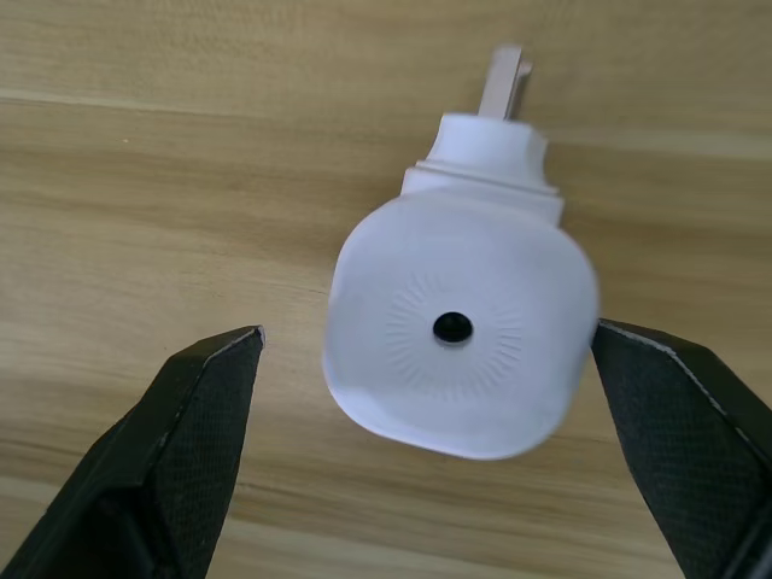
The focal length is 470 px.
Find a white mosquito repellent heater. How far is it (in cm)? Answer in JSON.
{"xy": [462, 316], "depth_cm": 9.3}
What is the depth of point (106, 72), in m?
0.136
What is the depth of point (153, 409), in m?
0.066
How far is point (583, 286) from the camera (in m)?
0.092
